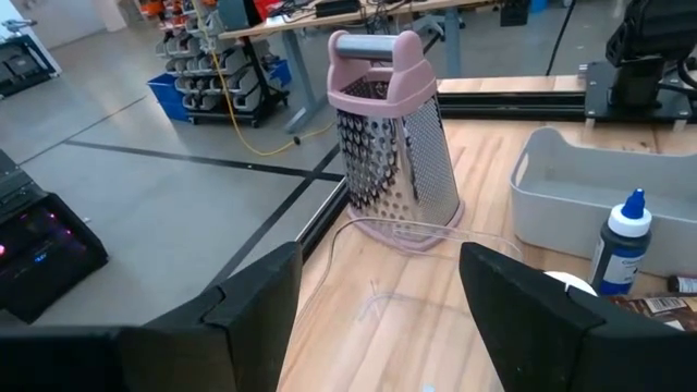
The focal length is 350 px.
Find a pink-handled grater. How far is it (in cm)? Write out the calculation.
Location: (400, 179)
Edge pixels: (374, 35), (413, 248)
Span in the image = sqrt((413 - 374)**2 + (248 - 35)**2) = 217 px
True span ~ 24.7 cm
Distance = focal length * true span / span in the image = 350 * 24.7 / 217 = 39.8 cm
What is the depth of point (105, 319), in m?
1.646
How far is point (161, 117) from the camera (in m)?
3.668
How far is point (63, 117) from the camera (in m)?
4.145
